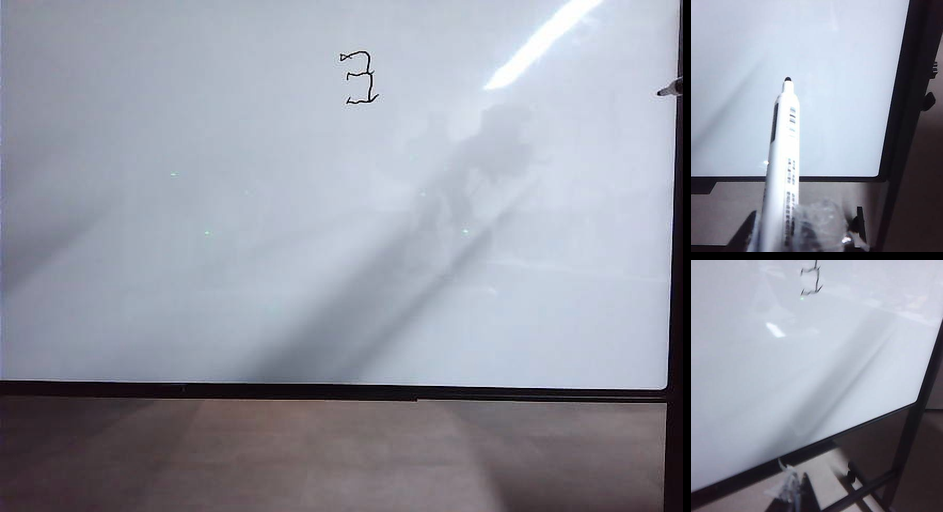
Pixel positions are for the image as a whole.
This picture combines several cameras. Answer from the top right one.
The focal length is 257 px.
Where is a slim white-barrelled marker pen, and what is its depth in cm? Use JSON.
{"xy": [784, 161], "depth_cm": 11.4}
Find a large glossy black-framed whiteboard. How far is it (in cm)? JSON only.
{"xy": [732, 64], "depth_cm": 33.9}
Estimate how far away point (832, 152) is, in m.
0.445
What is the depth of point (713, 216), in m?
1.233
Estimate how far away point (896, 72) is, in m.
0.332
